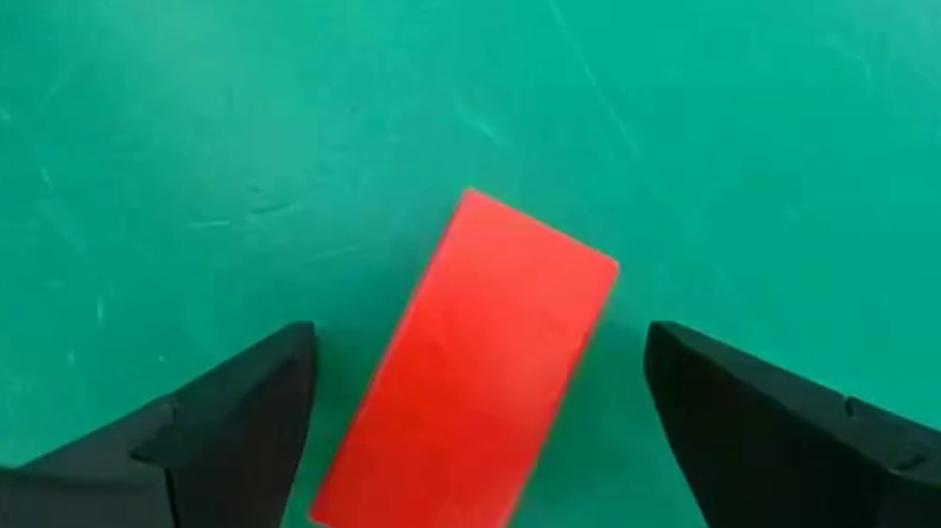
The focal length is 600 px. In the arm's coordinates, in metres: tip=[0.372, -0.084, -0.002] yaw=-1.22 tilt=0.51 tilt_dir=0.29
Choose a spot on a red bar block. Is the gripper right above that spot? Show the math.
Red bar block: at (474, 376)
Where the gripper would land: (479, 344)
Error right in the image ≈ -0.003 m
Error up in the image ≈ -0.005 m
Image right, in the arm's axes = (cos(yaw), sin(yaw)) = (cos(-1.22), sin(-1.22)) = (0.344, -0.939)
Image up, in the arm's axes = (-sin(yaw), cos(yaw)) = (0.939, 0.344)
Move = error right * image right + error up * image up = -0.003 * (0.344, -0.939) + (-0.005) * (0.939, 0.344) = (-0.006, 0.001) m
Target = tip + move = (0.372, -0.084) + (-0.006, 0.001) = (0.366, -0.083) m
Length of the move = sqrt((-0.006)^2 + 0.001^2) = 0.006 m
Lined up (within 0.02 m)? 0.006 < 0.02, so yes
